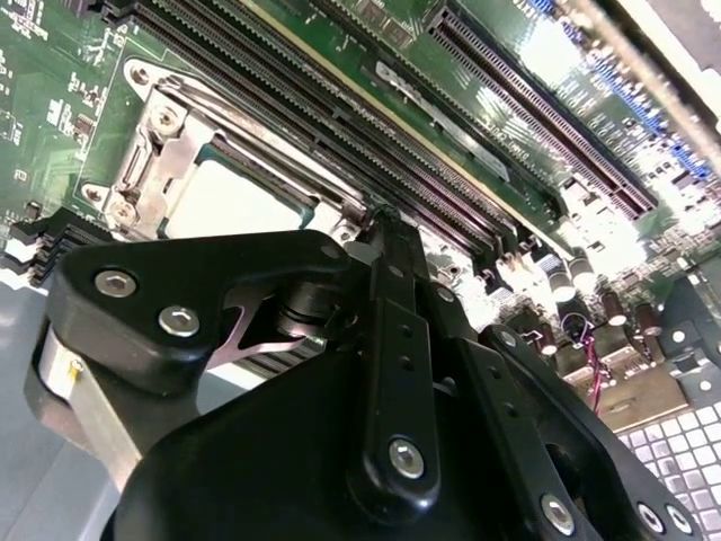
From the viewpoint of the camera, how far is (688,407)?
16.0 centimetres

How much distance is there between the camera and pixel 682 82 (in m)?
0.06

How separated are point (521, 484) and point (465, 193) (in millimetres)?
105

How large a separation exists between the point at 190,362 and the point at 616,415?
6.91 inches

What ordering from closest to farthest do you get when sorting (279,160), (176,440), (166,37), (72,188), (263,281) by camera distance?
(176,440) → (263,281) → (166,37) → (279,160) → (72,188)

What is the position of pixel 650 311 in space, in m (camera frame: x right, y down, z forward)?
(0.116, 0.018, 0.175)

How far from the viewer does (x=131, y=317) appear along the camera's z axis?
0.233 feet

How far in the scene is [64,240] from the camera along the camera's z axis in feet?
0.59

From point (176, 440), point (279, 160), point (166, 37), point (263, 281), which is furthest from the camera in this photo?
point (279, 160)

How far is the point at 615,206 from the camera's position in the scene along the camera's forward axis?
0.488 ft

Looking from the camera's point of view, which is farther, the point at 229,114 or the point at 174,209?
the point at 174,209

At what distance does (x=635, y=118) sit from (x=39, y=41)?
7.02 inches

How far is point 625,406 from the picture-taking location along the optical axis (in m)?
0.18

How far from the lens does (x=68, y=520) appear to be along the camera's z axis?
6.39 inches

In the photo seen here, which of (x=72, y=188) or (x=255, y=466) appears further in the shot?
(x=72, y=188)

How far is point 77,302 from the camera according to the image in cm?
6.9

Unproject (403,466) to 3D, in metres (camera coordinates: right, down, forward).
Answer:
(0.006, 0.028, 0.063)

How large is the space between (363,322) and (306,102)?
73 mm

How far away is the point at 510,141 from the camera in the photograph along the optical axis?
13.9 cm

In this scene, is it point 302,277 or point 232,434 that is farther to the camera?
point 302,277

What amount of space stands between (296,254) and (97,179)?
104 millimetres

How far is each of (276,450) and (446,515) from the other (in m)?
0.03

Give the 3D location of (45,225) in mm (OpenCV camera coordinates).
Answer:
(-119, -16, 168)
